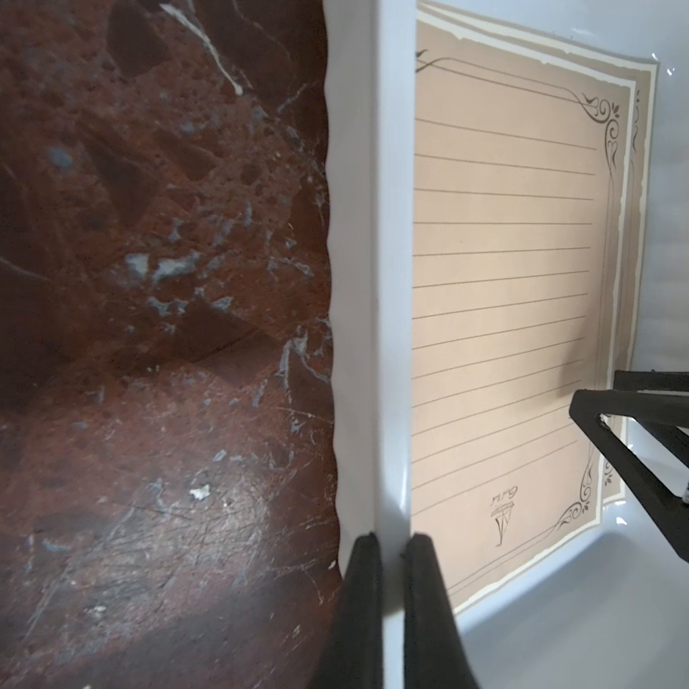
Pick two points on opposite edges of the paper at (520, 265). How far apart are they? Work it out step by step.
Real size ≈ 25.6 cm
Edges: (499, 580), (537, 34)
Size in pixels = sqrt((537 - 499)^2 + (580 - 34)^2) = 547 px
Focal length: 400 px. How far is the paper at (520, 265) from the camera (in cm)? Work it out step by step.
Depth = focal length * real size / size in pixels = 400 * 25.6 / 547 = 18.7 cm
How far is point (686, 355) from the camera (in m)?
0.245
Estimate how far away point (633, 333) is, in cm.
25.5
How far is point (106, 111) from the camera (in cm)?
10.9
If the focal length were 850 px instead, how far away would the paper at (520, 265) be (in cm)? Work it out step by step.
Depth = focal length * real size / size in pixels = 850 * 25.6 / 547 = 39.8 cm
